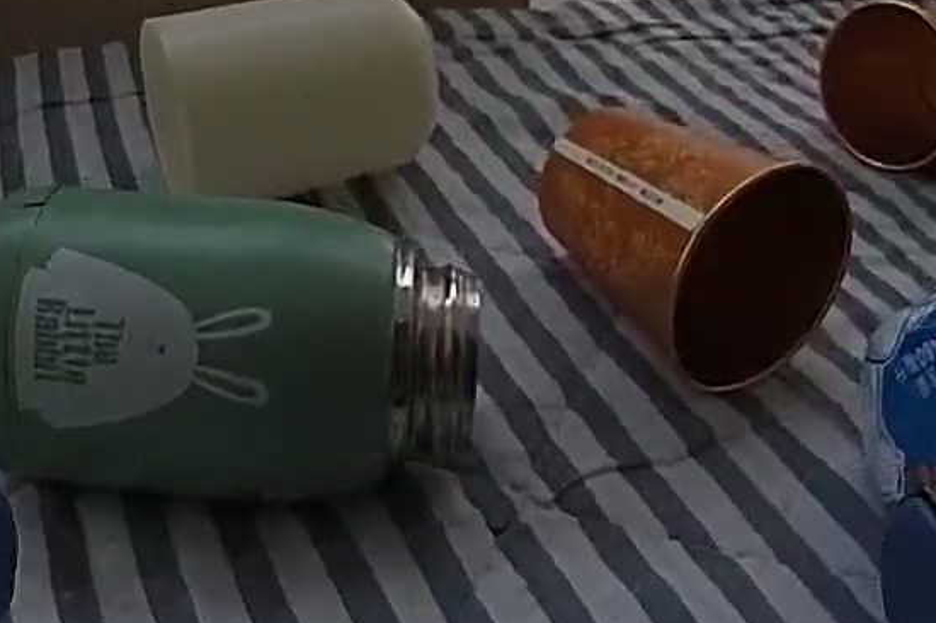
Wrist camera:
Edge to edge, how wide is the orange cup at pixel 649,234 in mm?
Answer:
62 millimeters
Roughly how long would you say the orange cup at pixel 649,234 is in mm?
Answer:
99 millimeters
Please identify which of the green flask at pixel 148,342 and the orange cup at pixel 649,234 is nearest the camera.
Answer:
The green flask
